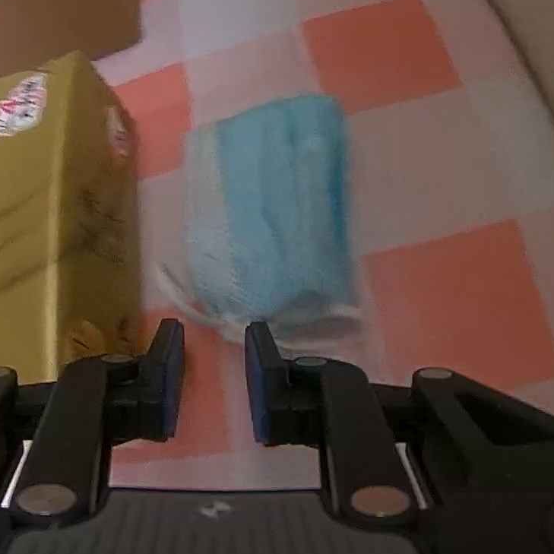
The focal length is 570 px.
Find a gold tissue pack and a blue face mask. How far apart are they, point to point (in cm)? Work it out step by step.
Gold tissue pack: at (7, 216), depth ≈ 16.9 cm
Blue face mask: at (273, 216), depth ≈ 17.4 cm
Gap across the image ≈ 8.3 cm
Depth gap = 17.4 - 16.9 = 0.5 cm
Distance = sqrt(gap across the image^2 + depth gap^2) = sqrt(8.3^2 + 0.5^2) = 8.3 cm
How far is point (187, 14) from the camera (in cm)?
27.0
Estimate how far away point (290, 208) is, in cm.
17.3
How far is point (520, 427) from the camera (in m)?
0.069
